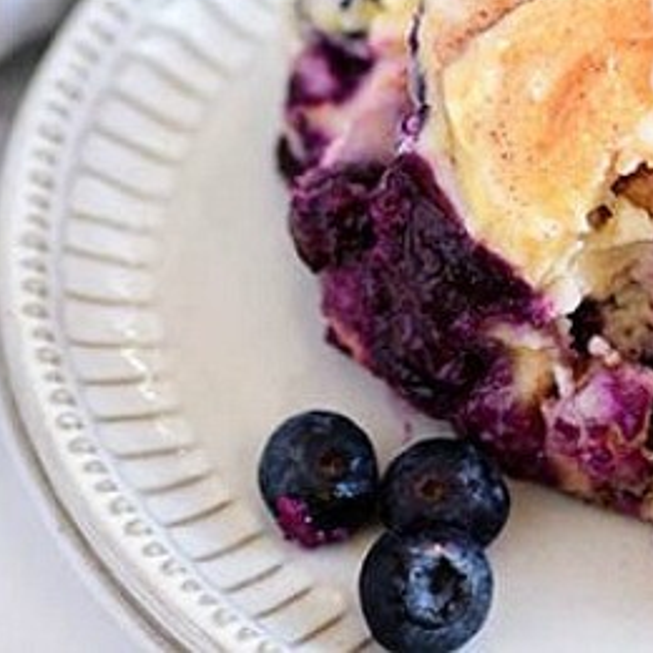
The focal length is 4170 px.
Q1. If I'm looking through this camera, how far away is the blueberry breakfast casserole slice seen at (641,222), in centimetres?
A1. Approximately 43.9 centimetres.

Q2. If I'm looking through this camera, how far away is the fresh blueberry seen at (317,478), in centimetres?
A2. Approximately 44.8 centimetres.

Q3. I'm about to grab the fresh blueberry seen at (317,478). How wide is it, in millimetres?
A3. Approximately 14 millimetres.

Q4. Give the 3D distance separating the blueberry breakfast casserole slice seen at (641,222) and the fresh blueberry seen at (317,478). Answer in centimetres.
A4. Approximately 4.5 centimetres.

